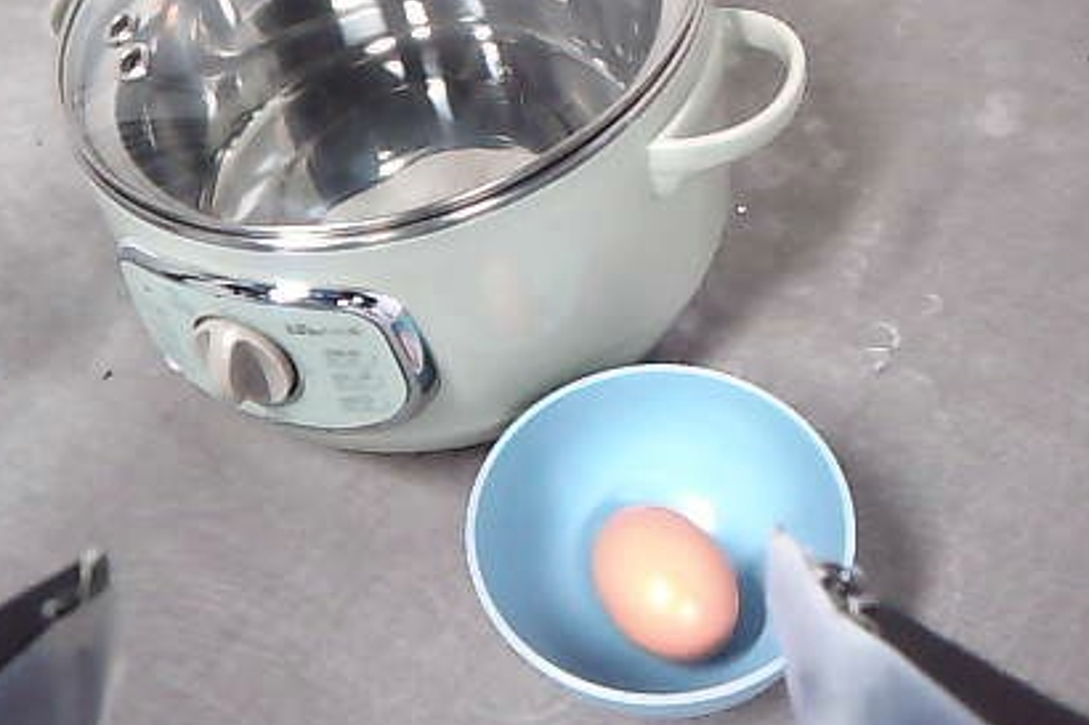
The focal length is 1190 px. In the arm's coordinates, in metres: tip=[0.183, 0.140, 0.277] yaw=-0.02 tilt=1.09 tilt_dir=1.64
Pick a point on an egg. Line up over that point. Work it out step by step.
Egg: at (665, 582)
Spot straight below the gripper: below the image
Gap right in the image ≈ 0.033 m
Gap up in the image ≈ 0.126 m
Image right, in the arm's axes = (cos(yaw), sin(yaw)) = (cos(-0.02), sin(-0.02)) = (1.000, -0.020)
Image up, in the arm's axes = (-sin(yaw), cos(yaw)) = (0.020, 1.000)
Move = gap right · image right + gap up · image up = 0.033 · (1.000, -0.020) + 0.126 · (0.020, 1.000) = (0.036, 0.125) m
Target = tip + move = (0.183, 0.140) + (0.036, 0.125) = (0.219, 0.265) m
Length of the move = √(0.036² + 0.125²) = 0.130 m
Lined up before the move (within 0.02 m)? 0.130 ≥ 0.02, so no
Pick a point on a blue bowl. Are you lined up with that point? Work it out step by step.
Blue bowl: at (540, 492)
Spot straight below the gripper: below the image
Gap right in the image ≈ -0.004 m
Gap up in the image ≈ 0.167 m
Image right, in the arm's axes = (cos(yaw), sin(yaw)) = (cos(-0.02), sin(-0.02)) = (1.000, -0.020)
Image up, in the arm's axes = (-sin(yaw), cos(yaw)) = (0.020, 1.000)
Move = gap right · image right + gap up · image up = -0.004 · (1.000, -0.020) + 0.167 · (0.020, 1.000) = (-0.001, 0.167) m
Target = tip + move = (0.183, 0.140) + (-0.001, 0.167) = (0.182, 0.307) m
Length of the move = √((-0.001)² + 0.167²) = 0.167 m
Lined up (within 0.02 m)? 0.167 ≥ 0.02, so no
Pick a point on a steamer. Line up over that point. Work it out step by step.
Steamer: at (513, 290)
Spot straight below the gripper: below the image
Gap right in the image ≈ -0.005 m
Gap up in the image ≈ 0.202 m
Image right, in the arm's axes = (cos(yaw), sin(yaw)) = (cos(-0.02), sin(-0.02)) = (1.000, -0.020)
Image up, in the arm's axes = (-sin(yaw), cos(yaw)) = (0.020, 1.000)
Move = gap right · image right + gap up · image up = -0.005 · (1.000, -0.020) + 0.202 · (0.020, 1.000) = (-0.001, 0.202) m
Target = tip + move = (0.183, 0.140) + (-0.001, 0.202) = (0.182, 0.342) m
Length of the move = √((-0.001)² + 0.202²) = 0.202 m
Lined up before the move (within 0.02 m)? 0.202 ≥ 0.02, so no
